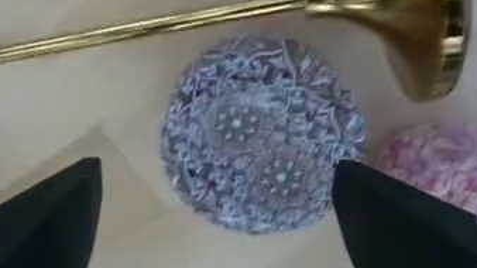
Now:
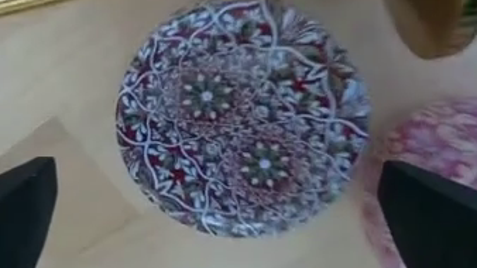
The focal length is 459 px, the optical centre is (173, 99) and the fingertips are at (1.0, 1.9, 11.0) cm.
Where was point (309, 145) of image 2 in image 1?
[317, 164]
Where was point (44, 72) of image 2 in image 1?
[89, 91]
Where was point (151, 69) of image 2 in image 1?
[193, 102]
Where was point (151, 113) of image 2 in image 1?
[191, 136]
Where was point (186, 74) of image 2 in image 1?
[221, 106]
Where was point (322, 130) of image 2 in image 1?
[328, 152]
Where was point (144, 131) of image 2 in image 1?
[184, 150]
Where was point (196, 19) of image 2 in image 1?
[231, 63]
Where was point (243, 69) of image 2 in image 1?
[267, 104]
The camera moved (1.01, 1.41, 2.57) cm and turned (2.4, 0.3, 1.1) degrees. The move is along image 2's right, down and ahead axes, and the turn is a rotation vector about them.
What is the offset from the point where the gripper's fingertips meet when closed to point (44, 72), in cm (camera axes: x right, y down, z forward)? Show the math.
In image 1: (89, 91)
Lens distortion: small
Without the rotation = (89, 91) rotated by (-2.4, -0.3, -1.1) degrees = (87, 112)
Shift in x = 87 - 44 = 43 px
Pixels from centre = 87 - 173 = -86 px
Depth = (focal length × move right - pixels from centre × move ahead) / shift = (459 × 1.01 - (-86) × 2.57) / 43 = (463.59 - (-221.02)) / 43 = 684.61 / 43 = 15.9 cm
Right of the camera = (x - centre x) × depth / focal length = (44 - 173) × 15.9 / 459 = -4.5 cm
Down from the camera = (y - centre y) × depth / focal length = (72 - 99) × 15.9 / 459 = -0.9 cm
Offset = (right, down, depth) - fingertips = (-4.5, -0.9, 15.9) - (1.0, 1.9, 11.0) = (-5.5, -2.8, 4.9) cm
If I closed now, would that point be between the fingertips? no
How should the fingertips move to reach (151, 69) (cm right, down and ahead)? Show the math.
In image 1: (193, 102)
Lens distortion: small
Without the rotation = (193, 102) rotated by (-2.4, -0.3, -1.1) degrees = (191, 121)
Shift in y = 121 - 69 = 52 px
Pixels from centre = 121 - 99 = 22 px
Depth = (focal length × move down - pixels from centre × move ahead) / shift = (459 × 1.41 - 22 × 2.57) / 52 = (647.19 - 56.54) / 52 = 590.65 / 52 = 11.4 cm
Right of the camera = (x - centre x) × depth / focal length = (151 - 173) × 11.4 / 459 = -0.5 cm
Down from the camera = (y - centre y) × depth / focal length = (69 - 99) × 11.4 / 459 = -0.7 cm
Offset = (right, down, depth) - fingertips = (-0.5, -0.7, 11.4) - (1.0, 1.9, 11.0) = (-1.5, -2.6, 0.4) cm
If I closed now, would that point be between the fingertips? no
